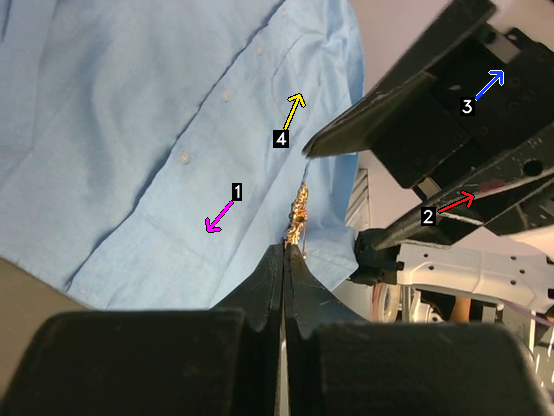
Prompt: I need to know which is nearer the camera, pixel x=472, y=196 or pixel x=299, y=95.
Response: Pixel x=472, y=196.

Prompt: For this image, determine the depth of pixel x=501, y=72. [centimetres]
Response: ~18 cm.

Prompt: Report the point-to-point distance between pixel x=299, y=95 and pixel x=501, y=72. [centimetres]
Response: ~34 cm.

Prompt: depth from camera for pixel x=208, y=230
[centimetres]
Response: ~36 cm.

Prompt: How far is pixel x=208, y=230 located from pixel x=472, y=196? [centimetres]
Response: ~26 cm.

